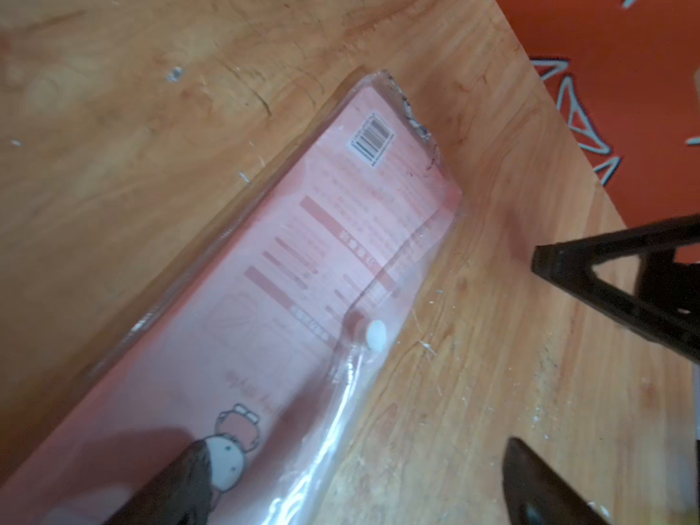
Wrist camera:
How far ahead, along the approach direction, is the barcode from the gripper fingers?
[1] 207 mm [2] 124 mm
2
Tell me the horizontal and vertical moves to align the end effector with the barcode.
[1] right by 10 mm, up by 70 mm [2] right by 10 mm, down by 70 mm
1
